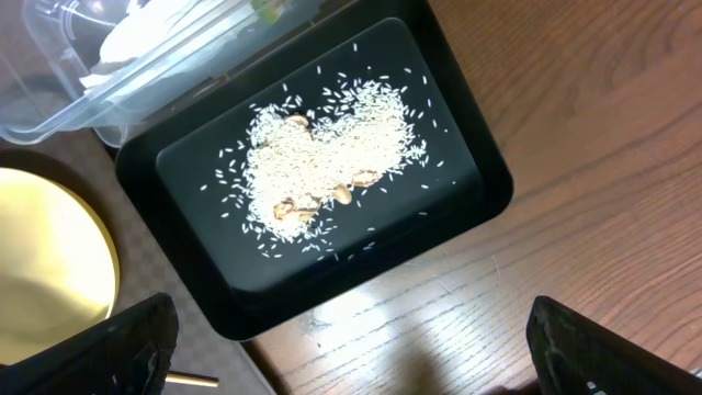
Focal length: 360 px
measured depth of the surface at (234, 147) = 31 centimetres
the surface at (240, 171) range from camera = 31 centimetres
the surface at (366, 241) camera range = 32 centimetres
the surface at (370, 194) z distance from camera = 31 centimetres
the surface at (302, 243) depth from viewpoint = 32 centimetres
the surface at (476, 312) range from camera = 33 centimetres
